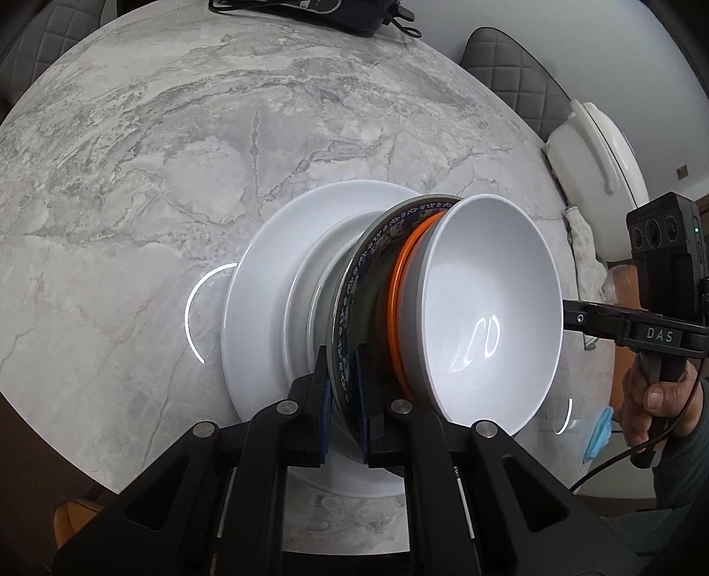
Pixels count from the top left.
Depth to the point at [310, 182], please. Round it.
Around 20 cm
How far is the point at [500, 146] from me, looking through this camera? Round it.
Around 36 cm
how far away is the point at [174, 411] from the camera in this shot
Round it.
Around 13 cm
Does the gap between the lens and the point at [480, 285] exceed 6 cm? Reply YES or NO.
YES
